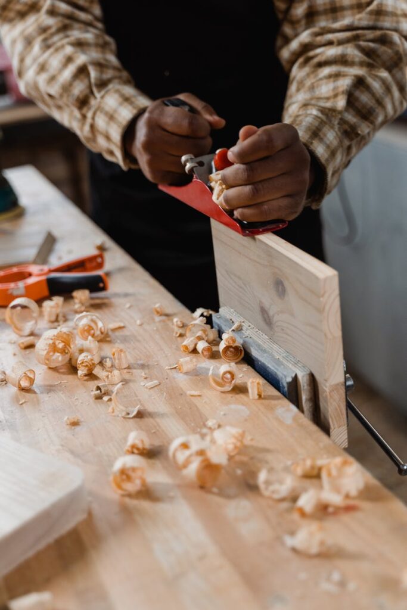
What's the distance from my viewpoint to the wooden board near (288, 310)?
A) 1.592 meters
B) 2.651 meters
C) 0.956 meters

C

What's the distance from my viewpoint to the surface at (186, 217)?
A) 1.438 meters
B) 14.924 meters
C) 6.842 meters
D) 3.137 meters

A

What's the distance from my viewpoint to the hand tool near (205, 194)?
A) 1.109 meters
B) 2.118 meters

A

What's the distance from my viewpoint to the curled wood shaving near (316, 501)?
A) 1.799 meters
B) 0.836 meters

B

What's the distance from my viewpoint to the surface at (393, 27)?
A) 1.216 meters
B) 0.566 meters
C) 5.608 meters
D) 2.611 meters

A

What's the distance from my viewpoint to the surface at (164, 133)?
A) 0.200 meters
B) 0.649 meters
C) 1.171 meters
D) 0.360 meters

C

